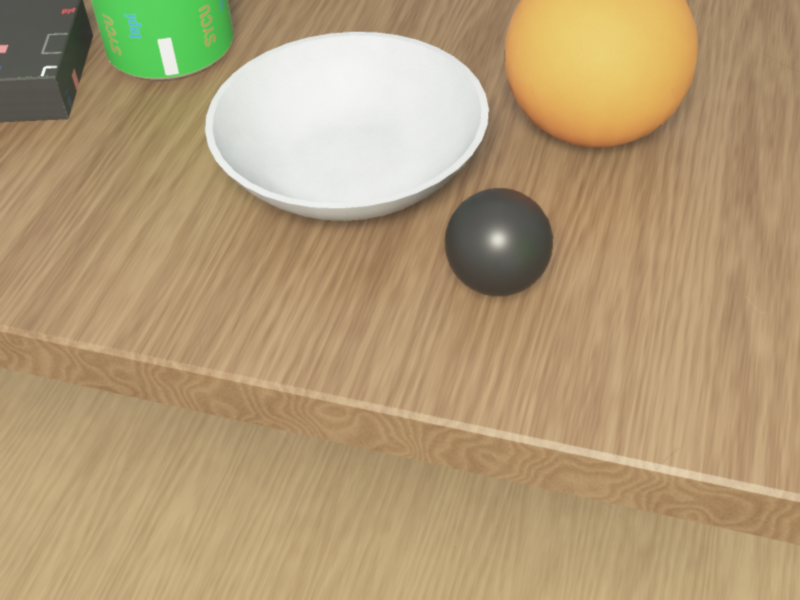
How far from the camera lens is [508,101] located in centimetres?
53.0

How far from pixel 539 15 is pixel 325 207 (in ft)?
0.405

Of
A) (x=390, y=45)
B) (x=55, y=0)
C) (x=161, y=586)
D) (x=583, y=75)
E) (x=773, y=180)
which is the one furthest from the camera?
(x=161, y=586)

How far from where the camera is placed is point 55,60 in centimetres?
52.5

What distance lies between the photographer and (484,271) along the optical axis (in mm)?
418

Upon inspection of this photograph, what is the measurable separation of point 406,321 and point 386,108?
12.9 cm

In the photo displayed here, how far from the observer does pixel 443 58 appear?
1.649ft

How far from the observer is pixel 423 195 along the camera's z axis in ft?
1.472

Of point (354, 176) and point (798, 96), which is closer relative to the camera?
point (354, 176)

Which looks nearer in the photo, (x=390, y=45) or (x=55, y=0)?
(x=390, y=45)

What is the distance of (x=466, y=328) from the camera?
43.3 centimetres

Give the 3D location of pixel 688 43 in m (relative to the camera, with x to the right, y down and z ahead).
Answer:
(0.121, -0.108, 0.461)

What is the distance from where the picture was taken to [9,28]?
1.788ft

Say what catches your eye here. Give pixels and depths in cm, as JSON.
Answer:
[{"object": "ball", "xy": [498, 242], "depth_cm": 41.3}]

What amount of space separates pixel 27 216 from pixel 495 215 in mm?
214

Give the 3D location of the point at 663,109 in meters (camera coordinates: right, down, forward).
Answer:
(0.112, -0.081, 0.467)

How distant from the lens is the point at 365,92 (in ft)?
1.710

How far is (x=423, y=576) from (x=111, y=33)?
2.301ft
